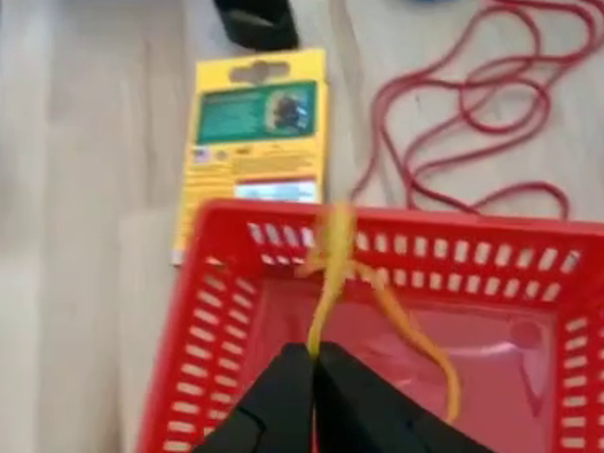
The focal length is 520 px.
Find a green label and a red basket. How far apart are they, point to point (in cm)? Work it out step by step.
Green label: pixel (253, 113), depth ≈ 26.1 cm
Red basket: pixel (532, 293), depth ≈ 20.0 cm
Difference in the image plane ≈ 14.1 cm
Depth difference = 26.1 - 20.0 = 6.1 cm
Straight-line distance = √(difference in the image plane² + depth difference²) = √(14.1² + 6.1²) = 15.4 cm
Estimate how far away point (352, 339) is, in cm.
22.1
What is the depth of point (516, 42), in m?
0.247
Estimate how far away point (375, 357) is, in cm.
21.6
